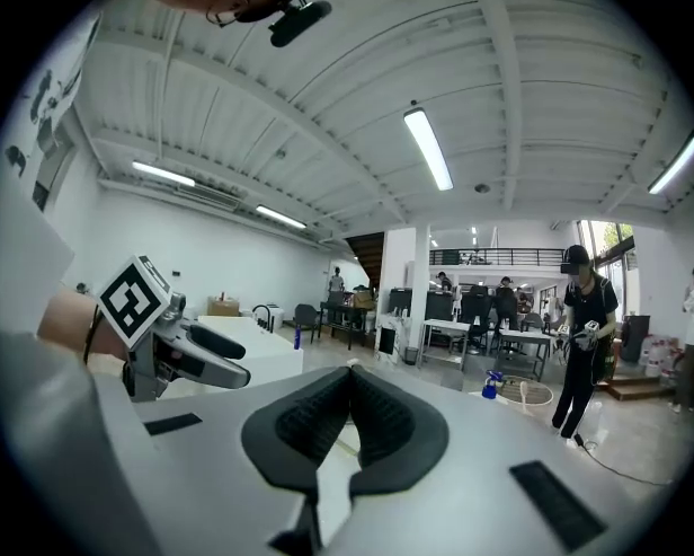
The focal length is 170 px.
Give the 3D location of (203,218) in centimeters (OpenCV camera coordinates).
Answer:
(-368.4, -154.2, 351.1)

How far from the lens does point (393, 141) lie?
1791mm

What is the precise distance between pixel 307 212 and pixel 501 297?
4295mm

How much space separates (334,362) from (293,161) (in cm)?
338.8

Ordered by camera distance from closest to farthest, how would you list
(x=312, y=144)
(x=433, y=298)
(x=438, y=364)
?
(x=312, y=144) → (x=438, y=364) → (x=433, y=298)

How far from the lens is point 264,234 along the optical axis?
4.727 metres

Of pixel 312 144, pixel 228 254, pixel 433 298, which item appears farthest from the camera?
pixel 228 254

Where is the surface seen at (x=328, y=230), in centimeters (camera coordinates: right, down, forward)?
(-57.1, -145.3, 511.3)

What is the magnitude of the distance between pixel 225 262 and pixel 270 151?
10.372 feet

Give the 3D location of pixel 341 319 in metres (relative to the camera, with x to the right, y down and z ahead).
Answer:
(-0.131, 1.066, 4.269)

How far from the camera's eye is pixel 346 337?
422.4 cm

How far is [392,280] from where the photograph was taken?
4.288m

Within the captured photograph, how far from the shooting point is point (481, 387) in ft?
6.012

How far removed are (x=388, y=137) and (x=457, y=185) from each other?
1464 millimetres

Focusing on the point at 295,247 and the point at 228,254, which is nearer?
the point at 228,254

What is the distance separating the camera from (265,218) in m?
4.581

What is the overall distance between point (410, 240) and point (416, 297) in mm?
2513

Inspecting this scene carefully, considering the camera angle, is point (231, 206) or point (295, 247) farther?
point (295, 247)

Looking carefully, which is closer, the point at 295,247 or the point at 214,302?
the point at 214,302

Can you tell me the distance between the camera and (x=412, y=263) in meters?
4.853

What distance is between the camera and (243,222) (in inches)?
157.45

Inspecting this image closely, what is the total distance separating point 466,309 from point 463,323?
0.257 m

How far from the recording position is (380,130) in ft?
5.411
